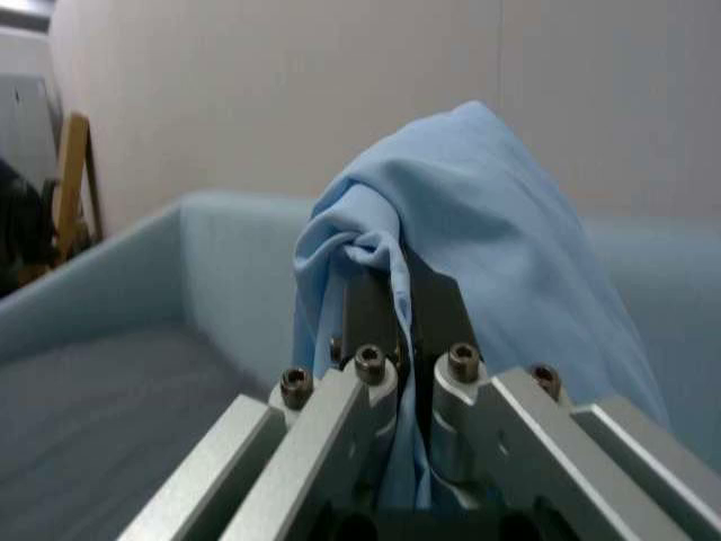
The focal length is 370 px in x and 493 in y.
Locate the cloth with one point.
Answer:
(473, 214)

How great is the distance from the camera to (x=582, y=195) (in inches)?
21.19

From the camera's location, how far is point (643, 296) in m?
0.389
